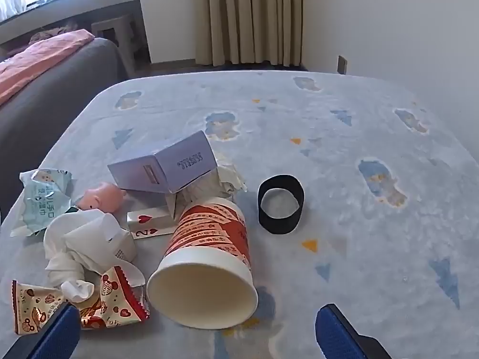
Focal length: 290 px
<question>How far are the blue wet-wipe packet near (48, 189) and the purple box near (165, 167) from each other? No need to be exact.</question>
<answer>18 cm</answer>
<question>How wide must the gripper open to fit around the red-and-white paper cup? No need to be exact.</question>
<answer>6 cm</answer>
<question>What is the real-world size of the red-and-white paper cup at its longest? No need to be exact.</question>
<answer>9 cm</answer>
